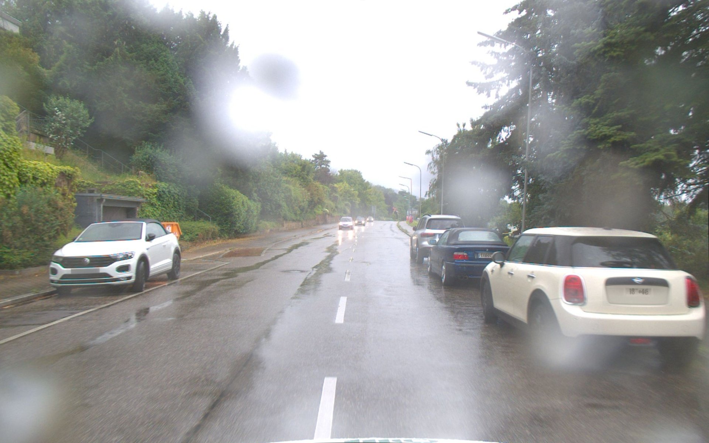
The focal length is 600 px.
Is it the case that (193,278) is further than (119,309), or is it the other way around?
(193,278)

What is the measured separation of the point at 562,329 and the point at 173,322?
5381 millimetres

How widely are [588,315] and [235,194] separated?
104 feet

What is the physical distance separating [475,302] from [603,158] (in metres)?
4.83

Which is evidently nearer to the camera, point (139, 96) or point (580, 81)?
point (580, 81)

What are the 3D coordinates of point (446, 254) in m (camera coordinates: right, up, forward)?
(2.04, -0.82, 14.12)

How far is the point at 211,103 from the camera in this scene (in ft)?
109

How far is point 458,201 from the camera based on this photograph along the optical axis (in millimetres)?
67948

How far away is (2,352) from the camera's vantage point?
272 inches

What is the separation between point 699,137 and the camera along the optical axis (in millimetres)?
11247

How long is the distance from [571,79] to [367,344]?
14405mm

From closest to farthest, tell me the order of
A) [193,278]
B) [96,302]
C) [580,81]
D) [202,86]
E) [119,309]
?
[119,309] < [96,302] < [193,278] < [580,81] < [202,86]

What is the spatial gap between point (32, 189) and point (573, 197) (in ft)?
53.2

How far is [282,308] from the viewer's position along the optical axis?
1010 cm

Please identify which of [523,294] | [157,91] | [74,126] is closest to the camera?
[523,294]

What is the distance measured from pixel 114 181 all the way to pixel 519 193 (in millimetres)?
20003

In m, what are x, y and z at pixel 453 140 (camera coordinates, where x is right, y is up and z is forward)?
(11.16, 8.84, 71.37)

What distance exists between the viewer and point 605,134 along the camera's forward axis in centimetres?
1187

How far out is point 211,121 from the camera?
1370 inches

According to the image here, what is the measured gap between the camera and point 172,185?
3202 centimetres

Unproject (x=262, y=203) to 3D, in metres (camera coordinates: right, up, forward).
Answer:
(-7.02, 0.97, 42.86)

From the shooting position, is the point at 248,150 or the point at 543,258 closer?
the point at 543,258

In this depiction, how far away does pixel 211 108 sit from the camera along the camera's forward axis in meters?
33.6
